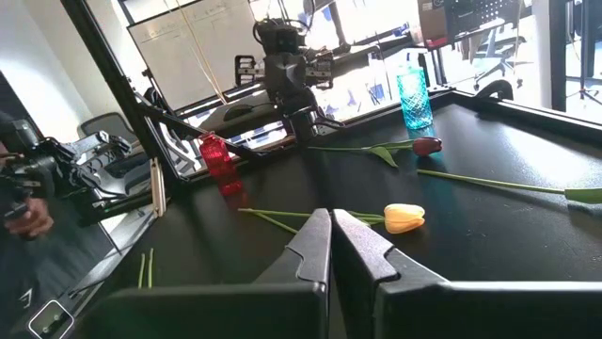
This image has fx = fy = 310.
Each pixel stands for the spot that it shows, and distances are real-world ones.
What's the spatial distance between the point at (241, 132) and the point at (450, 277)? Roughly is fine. 96 centimetres
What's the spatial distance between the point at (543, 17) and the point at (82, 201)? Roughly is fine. 264 centimetres
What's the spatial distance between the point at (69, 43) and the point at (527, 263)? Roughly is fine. 391 centimetres
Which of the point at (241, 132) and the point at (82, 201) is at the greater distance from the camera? the point at (241, 132)
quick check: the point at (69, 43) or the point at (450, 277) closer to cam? the point at (450, 277)
